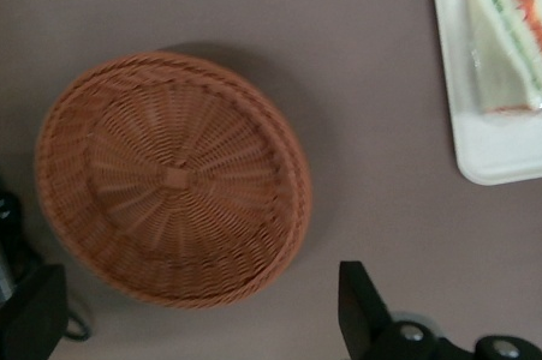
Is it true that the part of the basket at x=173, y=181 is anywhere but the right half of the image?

yes

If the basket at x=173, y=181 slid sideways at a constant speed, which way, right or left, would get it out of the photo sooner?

left

